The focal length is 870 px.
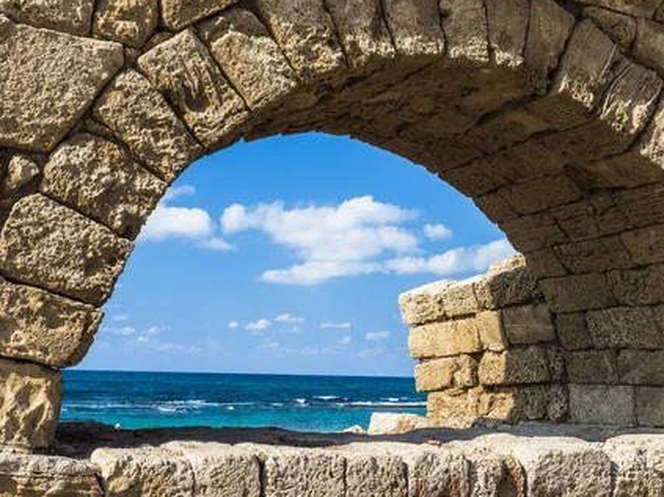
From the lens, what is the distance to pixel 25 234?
361 cm

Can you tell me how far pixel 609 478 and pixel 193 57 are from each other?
2.82 meters

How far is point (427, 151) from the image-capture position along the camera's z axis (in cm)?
607

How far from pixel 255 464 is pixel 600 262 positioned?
3.47 m

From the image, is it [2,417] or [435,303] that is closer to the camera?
[2,417]

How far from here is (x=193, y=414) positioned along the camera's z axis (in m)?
33.5

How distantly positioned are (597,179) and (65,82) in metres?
3.44

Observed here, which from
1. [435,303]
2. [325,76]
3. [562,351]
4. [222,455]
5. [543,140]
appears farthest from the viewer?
[435,303]

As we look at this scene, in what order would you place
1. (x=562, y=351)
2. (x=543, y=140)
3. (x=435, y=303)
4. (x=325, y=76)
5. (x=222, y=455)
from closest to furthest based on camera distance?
1. (x=222, y=455)
2. (x=325, y=76)
3. (x=543, y=140)
4. (x=562, y=351)
5. (x=435, y=303)

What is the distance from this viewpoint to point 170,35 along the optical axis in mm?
3978

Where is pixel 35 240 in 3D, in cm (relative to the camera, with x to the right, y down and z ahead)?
(-121, -3, 363)

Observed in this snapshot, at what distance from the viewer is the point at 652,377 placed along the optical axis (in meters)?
5.90

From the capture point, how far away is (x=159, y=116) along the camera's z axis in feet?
12.7

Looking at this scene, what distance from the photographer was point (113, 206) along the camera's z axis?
3.80m

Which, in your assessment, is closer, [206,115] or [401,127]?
[206,115]

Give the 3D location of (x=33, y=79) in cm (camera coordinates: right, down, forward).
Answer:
(-123, -70, 369)

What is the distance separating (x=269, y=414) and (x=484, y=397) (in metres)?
28.9

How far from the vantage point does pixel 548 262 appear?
6.51 metres

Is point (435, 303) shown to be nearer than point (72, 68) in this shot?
No

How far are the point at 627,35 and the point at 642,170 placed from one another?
80cm

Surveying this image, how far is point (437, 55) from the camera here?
4.47 metres

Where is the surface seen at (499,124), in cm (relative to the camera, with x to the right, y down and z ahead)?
(105, -78, 544)

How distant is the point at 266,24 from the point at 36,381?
6.27 ft
